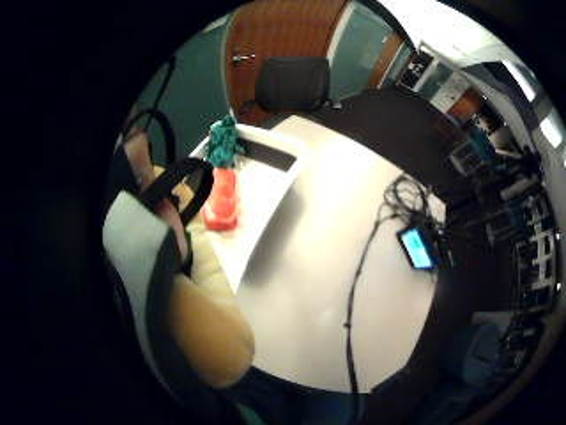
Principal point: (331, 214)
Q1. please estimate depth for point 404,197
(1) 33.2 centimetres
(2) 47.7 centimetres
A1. (2) 47.7 centimetres

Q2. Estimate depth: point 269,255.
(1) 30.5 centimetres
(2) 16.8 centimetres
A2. (1) 30.5 centimetres

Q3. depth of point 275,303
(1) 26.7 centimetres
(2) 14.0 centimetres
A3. (1) 26.7 centimetres

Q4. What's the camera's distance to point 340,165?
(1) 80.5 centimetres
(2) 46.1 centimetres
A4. (2) 46.1 centimetres

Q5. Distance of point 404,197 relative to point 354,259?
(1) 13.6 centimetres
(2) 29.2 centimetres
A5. (2) 29.2 centimetres

